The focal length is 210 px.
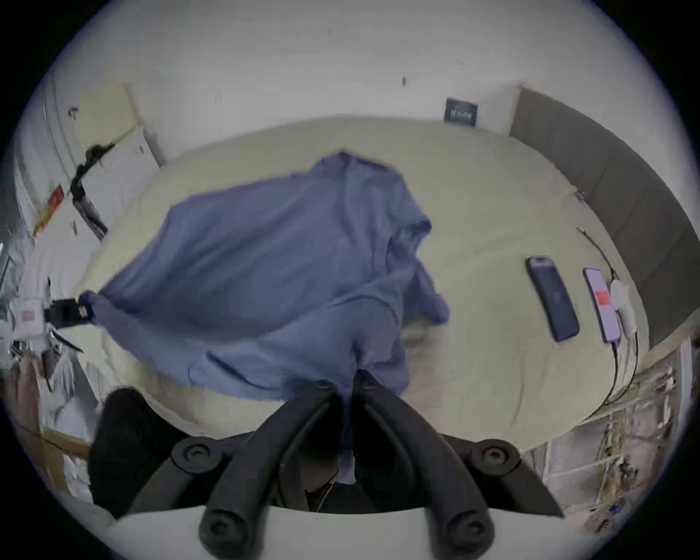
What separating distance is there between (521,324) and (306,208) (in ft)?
1.248

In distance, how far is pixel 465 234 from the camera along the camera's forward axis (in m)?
0.303

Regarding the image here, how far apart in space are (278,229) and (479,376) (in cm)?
34.8

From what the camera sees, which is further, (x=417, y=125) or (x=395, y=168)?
(x=417, y=125)

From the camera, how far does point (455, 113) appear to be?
736 millimetres

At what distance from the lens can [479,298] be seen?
24.5cm

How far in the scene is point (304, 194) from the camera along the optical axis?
35.6 cm

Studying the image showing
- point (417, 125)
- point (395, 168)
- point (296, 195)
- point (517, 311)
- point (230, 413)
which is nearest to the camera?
point (230, 413)

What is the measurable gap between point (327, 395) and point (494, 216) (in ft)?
1.354

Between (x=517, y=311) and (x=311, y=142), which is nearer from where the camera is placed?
(x=517, y=311)

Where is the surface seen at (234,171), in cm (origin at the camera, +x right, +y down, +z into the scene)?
(-34.8, -32.8, 50.6)

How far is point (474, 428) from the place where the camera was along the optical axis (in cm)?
16.1

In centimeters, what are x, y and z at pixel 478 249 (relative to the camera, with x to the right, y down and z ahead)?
(20.3, -5.0, 28.7)

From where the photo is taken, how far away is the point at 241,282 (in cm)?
26.6

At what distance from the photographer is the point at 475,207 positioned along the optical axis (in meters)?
0.336

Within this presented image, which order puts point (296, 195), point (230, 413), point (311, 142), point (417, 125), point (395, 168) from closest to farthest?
point (230, 413)
point (296, 195)
point (395, 168)
point (311, 142)
point (417, 125)

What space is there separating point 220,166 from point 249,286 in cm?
59.9

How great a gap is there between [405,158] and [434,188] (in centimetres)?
14.7

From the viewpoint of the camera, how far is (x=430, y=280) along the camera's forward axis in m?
0.259

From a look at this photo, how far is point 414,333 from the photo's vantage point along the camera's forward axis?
0.230 meters

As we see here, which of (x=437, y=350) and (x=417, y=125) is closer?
(x=437, y=350)

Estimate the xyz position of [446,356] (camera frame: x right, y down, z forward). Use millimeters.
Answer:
(110, 87, 211)

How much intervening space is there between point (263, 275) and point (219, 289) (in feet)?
0.239
